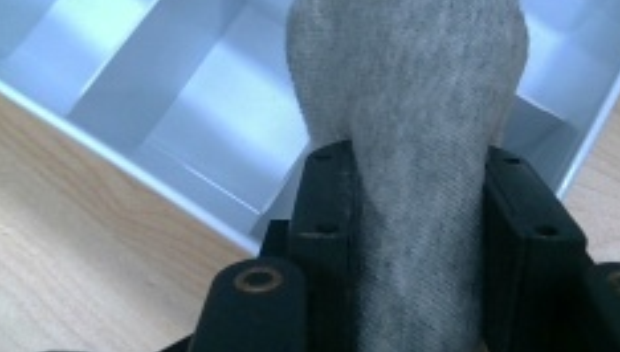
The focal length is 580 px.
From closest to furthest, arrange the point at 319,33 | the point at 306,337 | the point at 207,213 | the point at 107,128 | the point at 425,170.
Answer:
the point at 306,337 → the point at 425,170 → the point at 319,33 → the point at 207,213 → the point at 107,128

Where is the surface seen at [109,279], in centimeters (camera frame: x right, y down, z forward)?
(-7.1, 3.7, 21.3)

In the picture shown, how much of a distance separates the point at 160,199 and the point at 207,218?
0.289ft

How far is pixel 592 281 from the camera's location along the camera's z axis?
6.8 centimetres

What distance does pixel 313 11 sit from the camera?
0.109 m

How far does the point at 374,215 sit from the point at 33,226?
16.9 cm

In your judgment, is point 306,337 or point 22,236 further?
point 22,236

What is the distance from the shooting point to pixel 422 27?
3.54 inches

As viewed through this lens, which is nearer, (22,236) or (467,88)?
(467,88)

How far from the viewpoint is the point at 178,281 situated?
212 mm

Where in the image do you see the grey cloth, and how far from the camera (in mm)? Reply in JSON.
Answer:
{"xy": [414, 67], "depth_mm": 90}

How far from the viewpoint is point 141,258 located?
0.214m

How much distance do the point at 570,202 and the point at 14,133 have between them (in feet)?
0.695

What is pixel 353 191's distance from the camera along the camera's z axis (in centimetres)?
9.1

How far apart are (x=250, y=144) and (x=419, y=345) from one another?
0.144 meters

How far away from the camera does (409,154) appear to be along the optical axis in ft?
0.290

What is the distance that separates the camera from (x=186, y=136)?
0.219 m

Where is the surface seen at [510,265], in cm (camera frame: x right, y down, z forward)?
(2.7, 1.2, 7.6)
